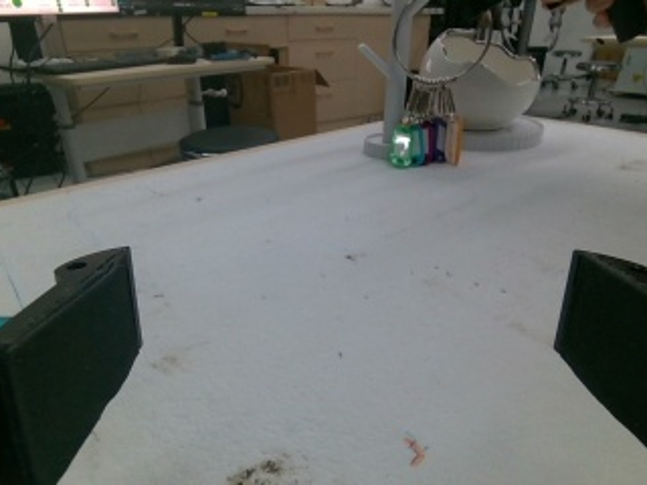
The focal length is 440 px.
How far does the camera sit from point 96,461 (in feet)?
0.483

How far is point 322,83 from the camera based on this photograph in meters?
2.720

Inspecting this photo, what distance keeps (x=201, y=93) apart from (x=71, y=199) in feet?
6.428

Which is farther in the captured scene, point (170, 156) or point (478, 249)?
point (170, 156)

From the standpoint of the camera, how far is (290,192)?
14.94 inches

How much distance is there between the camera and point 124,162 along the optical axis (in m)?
1.969

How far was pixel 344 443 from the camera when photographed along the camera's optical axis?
0.156 metres

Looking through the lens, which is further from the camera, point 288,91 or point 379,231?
point 288,91

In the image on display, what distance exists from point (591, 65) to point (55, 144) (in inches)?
152.79

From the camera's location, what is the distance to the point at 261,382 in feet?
0.595

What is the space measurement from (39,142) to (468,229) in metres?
2.591

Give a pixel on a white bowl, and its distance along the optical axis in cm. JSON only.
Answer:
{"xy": [486, 85], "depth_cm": 47.6}

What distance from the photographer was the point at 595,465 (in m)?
0.151

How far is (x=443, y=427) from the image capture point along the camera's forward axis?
0.163m

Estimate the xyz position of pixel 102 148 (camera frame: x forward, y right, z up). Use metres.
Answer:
(1.891, -0.980, 0.416)

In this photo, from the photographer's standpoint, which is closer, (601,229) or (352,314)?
(352,314)

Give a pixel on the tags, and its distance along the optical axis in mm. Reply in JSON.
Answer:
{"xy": [425, 142], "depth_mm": 442}

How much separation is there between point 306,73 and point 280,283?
7.126 feet

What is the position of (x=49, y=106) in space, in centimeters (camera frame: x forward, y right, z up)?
(223.5, -144.5, 72.1)
